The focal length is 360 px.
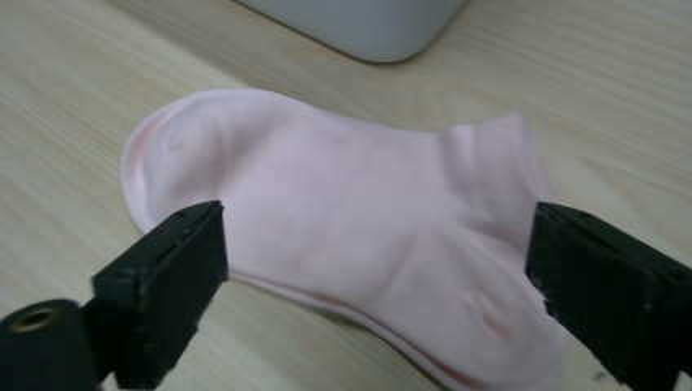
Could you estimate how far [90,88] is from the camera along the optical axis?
0.623 feet

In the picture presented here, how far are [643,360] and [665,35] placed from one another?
7.73 inches

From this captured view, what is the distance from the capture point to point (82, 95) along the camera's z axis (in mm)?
188

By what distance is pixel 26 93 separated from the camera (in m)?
0.192

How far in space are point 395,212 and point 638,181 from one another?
10.4cm

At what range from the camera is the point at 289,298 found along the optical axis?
0.456 ft

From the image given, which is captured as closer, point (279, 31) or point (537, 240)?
point (537, 240)

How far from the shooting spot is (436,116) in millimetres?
168

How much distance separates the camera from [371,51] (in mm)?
171

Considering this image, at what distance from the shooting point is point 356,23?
0.524ft

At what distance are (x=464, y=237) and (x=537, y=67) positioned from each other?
9.9 centimetres

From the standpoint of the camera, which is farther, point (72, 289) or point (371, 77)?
point (371, 77)

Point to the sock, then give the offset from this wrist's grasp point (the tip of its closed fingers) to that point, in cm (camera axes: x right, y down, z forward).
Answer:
(341, 220), offset (-1.0, 0.4, 3.8)

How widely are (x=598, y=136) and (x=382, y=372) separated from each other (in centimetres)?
13.9

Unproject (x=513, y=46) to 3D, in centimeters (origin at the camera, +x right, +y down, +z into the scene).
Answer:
(8.7, -7.7, 18.2)

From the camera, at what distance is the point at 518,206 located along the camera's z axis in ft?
0.485

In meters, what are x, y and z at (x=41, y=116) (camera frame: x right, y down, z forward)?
(-0.159, -0.041, 0.184)

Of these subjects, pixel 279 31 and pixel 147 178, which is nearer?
pixel 147 178
